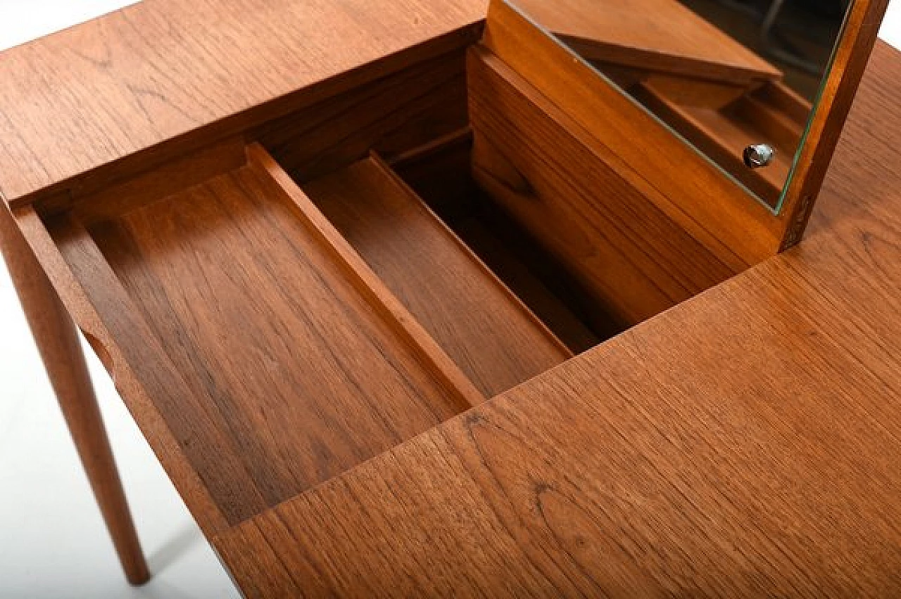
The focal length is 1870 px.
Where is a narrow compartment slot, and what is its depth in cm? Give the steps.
Pixel: (437, 276)
Edges: (332, 174), (534, 375)
Span in the image = √((534 − 332)² + (375 − 174)²) = 285 px
Physical span ≈ 19.5 cm
Distance from the camera = focal length × physical span ÷ span in the image = 1870 × 19.5 ÷ 285 = 127.9 cm
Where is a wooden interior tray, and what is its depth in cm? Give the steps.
Pixel: (293, 320)
Edges: (73, 277), (563, 360)
Span in the image = √((563 − 73)² + (360 − 277)²) = 497 px
Physical span ≈ 31.7 cm
Distance from the camera = focal length × physical span ÷ span in the image = 1870 × 31.7 ÷ 497 = 119.3 cm
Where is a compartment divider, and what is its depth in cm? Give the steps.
Pixel: (369, 280)
Edges: (250, 145), (475, 405)
Span in the image = √((475 − 250)² + (405 − 145)²) = 344 px
Physical span ≈ 21.6 cm
Distance from the camera = focal length × physical span ÷ span in the image = 1870 × 21.6 ÷ 344 = 117.4 cm
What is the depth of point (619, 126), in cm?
121.4
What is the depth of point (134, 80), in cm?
126.7
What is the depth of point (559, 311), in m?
1.376
